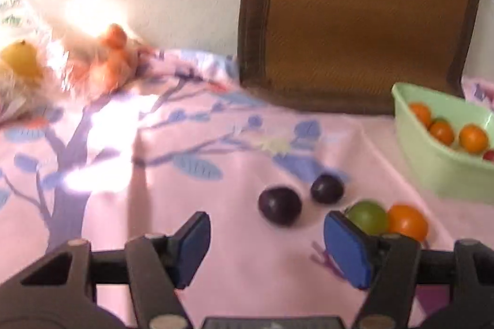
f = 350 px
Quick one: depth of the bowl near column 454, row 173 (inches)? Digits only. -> 11.1
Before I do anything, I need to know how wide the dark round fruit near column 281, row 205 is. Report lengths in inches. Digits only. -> 1.1
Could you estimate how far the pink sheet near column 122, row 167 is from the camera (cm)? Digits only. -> 23.9
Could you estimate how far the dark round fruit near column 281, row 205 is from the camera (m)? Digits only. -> 0.226
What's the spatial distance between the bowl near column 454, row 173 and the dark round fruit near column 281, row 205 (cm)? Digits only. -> 16.5
